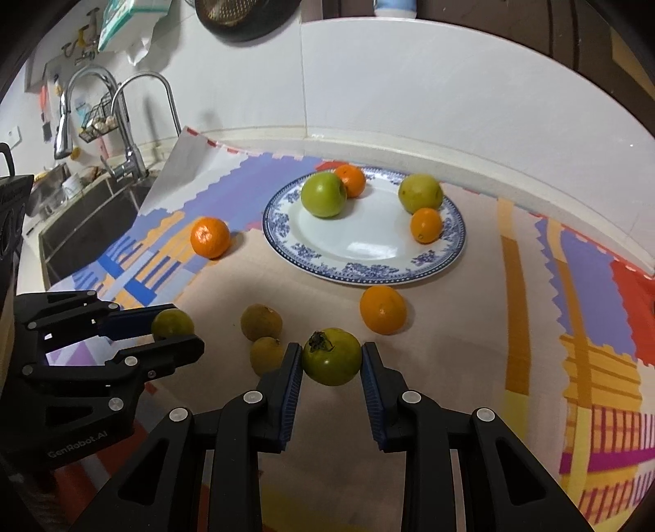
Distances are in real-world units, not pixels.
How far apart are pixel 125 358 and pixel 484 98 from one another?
1.336 ft

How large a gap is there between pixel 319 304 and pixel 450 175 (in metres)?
0.258

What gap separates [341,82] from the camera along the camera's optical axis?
0.273 meters

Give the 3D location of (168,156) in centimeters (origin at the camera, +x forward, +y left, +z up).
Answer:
(50.6, 43.3, 33.1)

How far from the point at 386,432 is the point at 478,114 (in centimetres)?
34.9

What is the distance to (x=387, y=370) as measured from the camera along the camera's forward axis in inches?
3.65

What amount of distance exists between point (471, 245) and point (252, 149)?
0.393 metres

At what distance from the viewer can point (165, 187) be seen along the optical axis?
1.165 feet

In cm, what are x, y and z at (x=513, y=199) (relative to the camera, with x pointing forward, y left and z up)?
(26.8, -25.1, 11.4)

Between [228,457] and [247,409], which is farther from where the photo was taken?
[247,409]

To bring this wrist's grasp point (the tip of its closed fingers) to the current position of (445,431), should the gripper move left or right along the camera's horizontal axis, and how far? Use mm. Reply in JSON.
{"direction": "right", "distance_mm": 32}

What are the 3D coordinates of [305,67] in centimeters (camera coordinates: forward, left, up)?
(27.0, 3.8, 31.3)

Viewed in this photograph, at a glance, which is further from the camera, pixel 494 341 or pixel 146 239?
pixel 146 239

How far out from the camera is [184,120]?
0.421 meters

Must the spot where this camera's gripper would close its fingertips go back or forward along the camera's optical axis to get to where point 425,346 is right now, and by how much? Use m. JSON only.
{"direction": "forward", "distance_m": 0.034}

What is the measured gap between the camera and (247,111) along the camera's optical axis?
14.24 inches

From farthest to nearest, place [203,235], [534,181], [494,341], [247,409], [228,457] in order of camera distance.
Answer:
[534,181] → [203,235] → [494,341] → [247,409] → [228,457]

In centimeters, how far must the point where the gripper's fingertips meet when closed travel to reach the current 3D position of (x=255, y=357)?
5.0

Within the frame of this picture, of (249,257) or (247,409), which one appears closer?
(247,409)

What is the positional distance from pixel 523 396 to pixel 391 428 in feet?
0.457

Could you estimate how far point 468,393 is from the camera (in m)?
0.137

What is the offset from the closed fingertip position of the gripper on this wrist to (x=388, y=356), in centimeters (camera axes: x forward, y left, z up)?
(3.1, -3.7, -1.3)

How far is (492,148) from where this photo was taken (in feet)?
0.821

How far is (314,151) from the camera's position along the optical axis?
0.360 m

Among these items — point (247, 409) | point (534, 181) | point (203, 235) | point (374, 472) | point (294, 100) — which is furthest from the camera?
point (294, 100)

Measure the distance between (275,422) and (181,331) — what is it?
8.6cm

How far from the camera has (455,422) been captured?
0.212 feet
